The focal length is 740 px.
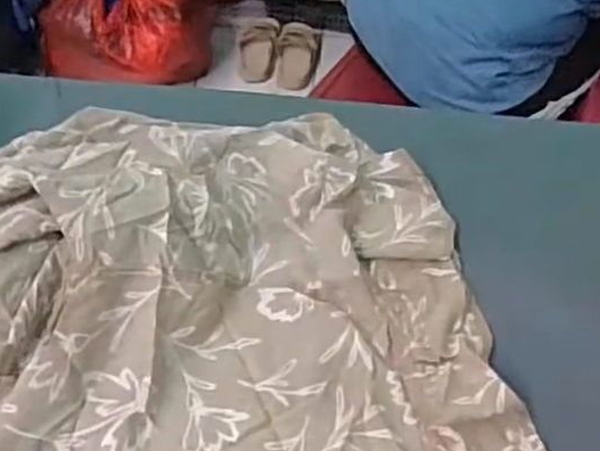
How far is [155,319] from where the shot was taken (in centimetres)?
50.1

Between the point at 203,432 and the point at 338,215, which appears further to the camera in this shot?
the point at 338,215

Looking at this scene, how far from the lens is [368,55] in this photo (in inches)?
46.60

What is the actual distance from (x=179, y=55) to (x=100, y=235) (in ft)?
4.25

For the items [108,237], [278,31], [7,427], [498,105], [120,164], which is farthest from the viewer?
[278,31]

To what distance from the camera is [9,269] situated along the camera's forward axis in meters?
0.49

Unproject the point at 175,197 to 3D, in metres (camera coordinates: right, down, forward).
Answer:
(-0.092, -0.021, 0.540)

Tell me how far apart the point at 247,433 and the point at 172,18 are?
1.36 m

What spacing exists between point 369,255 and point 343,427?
14.0cm

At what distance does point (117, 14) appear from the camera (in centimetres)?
161.5

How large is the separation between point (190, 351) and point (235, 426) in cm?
6.3

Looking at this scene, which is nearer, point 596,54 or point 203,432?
point 203,432

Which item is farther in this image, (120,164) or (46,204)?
(120,164)

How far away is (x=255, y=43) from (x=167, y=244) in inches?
56.80

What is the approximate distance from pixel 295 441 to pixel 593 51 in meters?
0.80

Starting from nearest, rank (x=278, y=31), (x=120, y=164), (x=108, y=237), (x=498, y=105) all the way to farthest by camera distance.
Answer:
(x=108, y=237)
(x=120, y=164)
(x=498, y=105)
(x=278, y=31)

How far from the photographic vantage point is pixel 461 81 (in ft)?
3.35

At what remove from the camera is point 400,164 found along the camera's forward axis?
24.23 inches

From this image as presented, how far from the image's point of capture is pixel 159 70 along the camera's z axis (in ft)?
5.53

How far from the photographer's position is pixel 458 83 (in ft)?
3.37

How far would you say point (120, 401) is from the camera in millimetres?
485

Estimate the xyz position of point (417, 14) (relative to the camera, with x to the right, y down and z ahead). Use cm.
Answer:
(16.6, -30.0, 105.7)

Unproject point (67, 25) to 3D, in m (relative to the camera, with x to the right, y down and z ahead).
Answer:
(-0.511, -0.439, 1.599)
